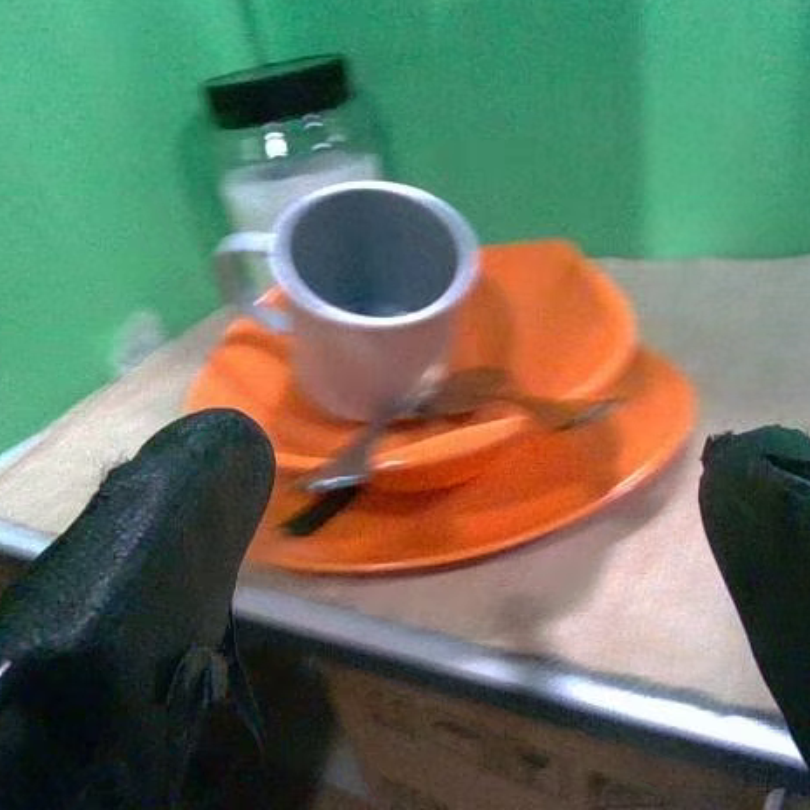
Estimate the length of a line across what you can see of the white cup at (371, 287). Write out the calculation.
True size ≈ 8.9 cm
Opposite edges: (314, 193), (426, 376)
Size in pixels = √((426 - 314)² + (376 - 193)²) = 215 px
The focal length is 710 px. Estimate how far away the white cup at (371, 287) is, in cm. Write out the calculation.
Distance from the camera = focal length × true size / size in pixels = 710 × 8.9 / 215 = 29.4 cm
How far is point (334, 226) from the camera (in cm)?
30.2
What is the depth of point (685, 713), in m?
0.206
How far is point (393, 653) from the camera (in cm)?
24.4
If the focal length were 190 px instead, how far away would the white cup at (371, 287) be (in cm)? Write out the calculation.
Distance from the camera = focal length × true size / size in pixels = 190 × 8.9 / 215 = 7.9 cm
